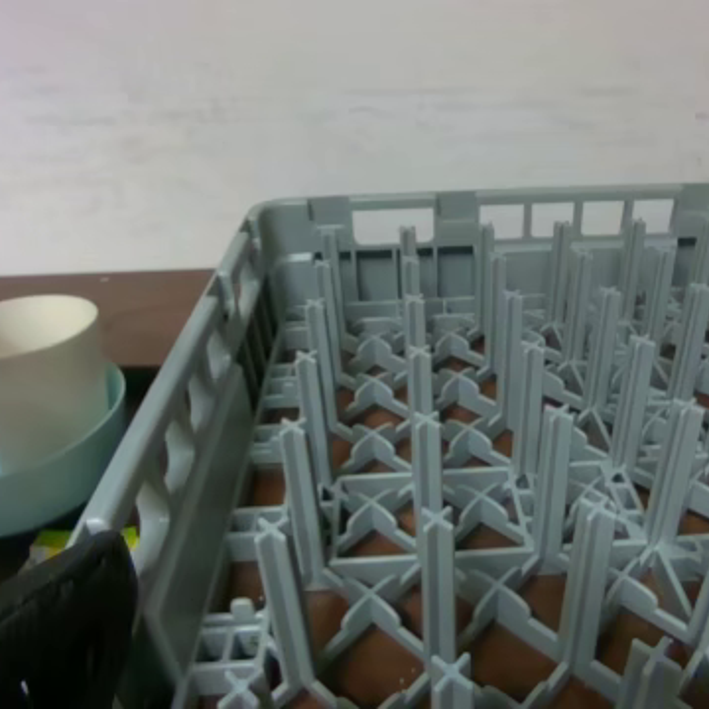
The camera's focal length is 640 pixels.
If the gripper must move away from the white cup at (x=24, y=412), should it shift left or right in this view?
Right
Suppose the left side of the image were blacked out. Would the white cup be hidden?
Yes
